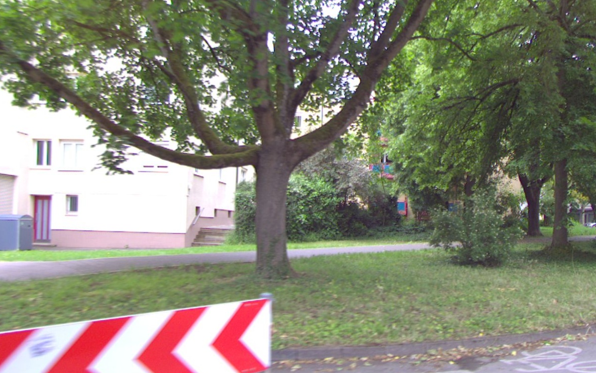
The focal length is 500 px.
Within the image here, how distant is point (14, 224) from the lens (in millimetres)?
19902

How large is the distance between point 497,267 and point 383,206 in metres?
17.9

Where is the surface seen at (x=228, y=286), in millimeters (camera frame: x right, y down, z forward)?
(-1123, 1562, 8122)

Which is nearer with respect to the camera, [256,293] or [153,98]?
[256,293]

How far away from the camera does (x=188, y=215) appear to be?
900 inches

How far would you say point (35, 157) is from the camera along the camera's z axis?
78.5 feet

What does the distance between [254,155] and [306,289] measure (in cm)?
238

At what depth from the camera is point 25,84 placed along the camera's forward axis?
40.3 feet

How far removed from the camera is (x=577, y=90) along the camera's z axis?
479 inches

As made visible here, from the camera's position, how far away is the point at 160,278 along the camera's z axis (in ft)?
29.5

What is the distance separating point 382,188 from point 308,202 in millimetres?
8719

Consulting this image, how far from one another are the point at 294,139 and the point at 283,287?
2.46 meters

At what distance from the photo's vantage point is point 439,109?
1495cm

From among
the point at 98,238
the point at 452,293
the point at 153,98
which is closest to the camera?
the point at 452,293

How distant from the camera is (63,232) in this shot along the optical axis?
76.2 ft

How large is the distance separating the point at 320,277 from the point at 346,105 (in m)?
3.03

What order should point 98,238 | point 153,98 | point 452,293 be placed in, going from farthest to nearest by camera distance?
point 98,238 → point 153,98 → point 452,293

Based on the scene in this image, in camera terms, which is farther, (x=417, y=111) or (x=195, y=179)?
(x=195, y=179)

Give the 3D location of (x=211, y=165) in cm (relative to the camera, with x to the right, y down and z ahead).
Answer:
(-137, -31, 812)

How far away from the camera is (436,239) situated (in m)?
12.5

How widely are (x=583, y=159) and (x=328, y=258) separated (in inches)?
250

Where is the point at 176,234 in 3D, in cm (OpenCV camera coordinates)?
(-541, 207, 2249)

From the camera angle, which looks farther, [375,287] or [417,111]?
[417,111]
